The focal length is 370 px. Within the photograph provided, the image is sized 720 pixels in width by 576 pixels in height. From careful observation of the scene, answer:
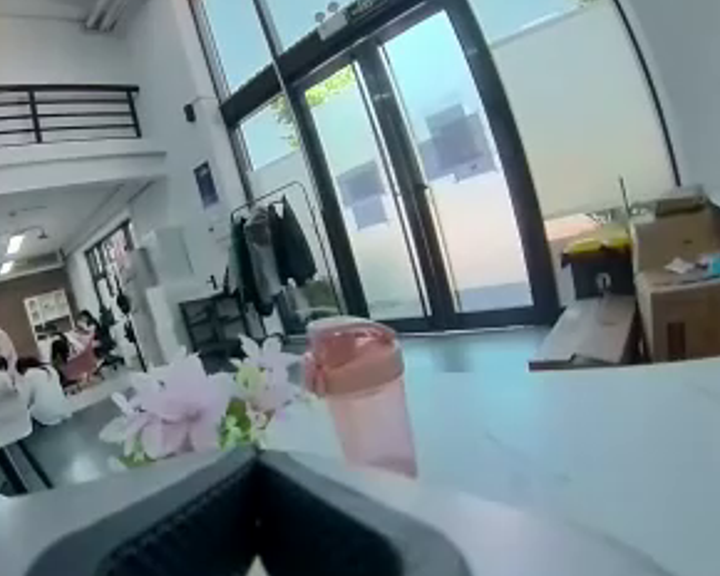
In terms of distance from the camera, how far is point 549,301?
8.427 feet

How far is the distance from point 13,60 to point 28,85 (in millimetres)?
419

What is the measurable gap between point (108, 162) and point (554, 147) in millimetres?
4153

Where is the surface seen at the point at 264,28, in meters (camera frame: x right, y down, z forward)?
(-0.780, -2.422, 2.966)

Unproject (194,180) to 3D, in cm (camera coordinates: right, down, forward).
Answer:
(-177.6, -119.9, 372.9)

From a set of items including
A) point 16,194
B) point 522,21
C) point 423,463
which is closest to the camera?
point 423,463

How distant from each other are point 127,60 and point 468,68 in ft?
13.761

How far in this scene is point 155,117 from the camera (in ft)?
12.394

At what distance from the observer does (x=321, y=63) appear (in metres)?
2.870

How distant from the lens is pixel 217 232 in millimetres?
3771

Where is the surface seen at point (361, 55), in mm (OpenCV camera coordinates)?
(79, -1816, 2696)

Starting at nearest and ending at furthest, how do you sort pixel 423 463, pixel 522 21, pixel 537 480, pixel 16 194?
pixel 537 480
pixel 423 463
pixel 522 21
pixel 16 194

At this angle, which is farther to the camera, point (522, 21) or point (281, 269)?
point (281, 269)

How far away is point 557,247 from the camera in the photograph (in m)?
2.475

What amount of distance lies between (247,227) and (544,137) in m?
2.440

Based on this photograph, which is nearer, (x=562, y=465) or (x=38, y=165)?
(x=562, y=465)

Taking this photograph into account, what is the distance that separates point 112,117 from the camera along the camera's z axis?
3602mm

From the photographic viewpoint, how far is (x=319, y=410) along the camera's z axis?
58.2 cm

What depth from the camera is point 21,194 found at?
8.809ft

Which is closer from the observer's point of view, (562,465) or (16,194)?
(562,465)

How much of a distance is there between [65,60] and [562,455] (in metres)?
5.332

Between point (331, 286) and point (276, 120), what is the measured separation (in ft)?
5.460

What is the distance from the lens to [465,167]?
2.619 metres
